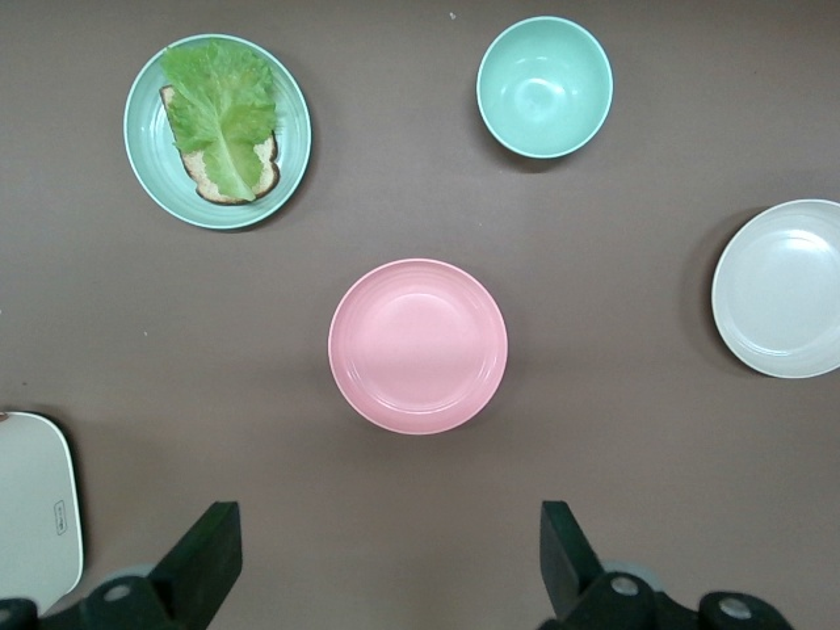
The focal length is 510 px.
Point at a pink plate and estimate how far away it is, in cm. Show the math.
Pixel: (418, 337)
Edge pixels: (330, 346), (507, 346)
Size in pixels = 507 - 330 = 177 px
Actual size ≈ 19.4 cm
Distance = focal length * actual size / size in pixels = 510 * 19.4 / 177 = 55.9 cm
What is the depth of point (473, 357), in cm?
57.8
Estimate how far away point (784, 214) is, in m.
0.541
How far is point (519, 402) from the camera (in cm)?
59.2
